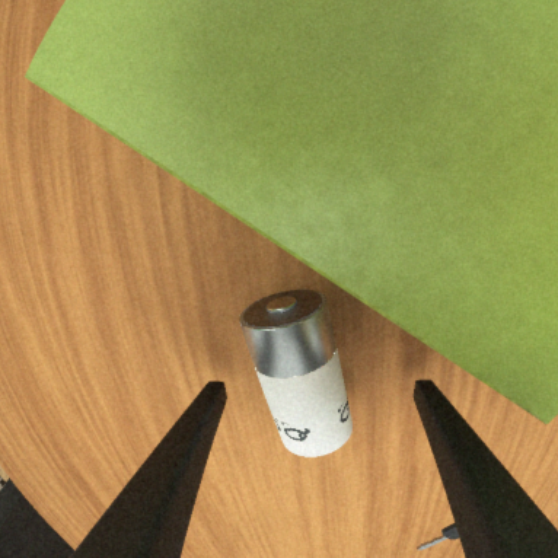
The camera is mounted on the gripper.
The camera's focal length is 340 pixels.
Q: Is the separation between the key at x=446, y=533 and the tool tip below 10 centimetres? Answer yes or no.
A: No.
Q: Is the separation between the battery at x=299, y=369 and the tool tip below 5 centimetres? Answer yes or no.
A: Yes.
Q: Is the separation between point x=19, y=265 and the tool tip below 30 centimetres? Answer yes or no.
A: Yes.
